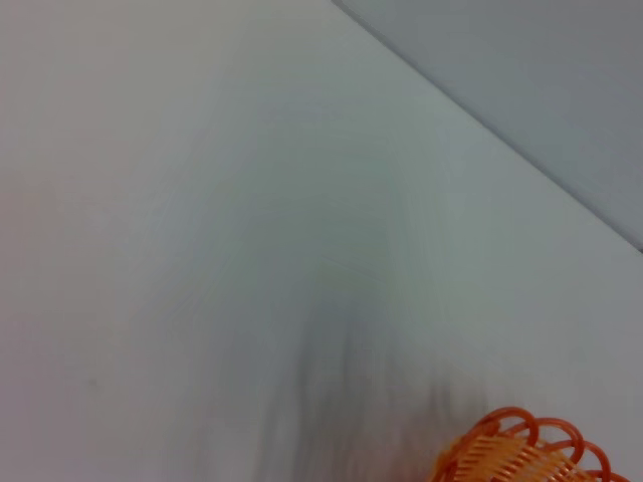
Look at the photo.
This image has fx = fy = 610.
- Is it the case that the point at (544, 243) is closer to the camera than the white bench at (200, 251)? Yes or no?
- No.
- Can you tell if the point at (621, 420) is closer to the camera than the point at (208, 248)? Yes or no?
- No.
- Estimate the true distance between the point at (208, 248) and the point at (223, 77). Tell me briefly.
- I'd say 7.8 cm.
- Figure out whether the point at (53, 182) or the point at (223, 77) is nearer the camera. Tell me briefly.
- The closer one is the point at (53, 182).
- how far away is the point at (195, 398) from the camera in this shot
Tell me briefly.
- Depth: 20.1 cm.
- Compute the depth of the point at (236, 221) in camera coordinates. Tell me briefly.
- Approximately 23.6 cm.
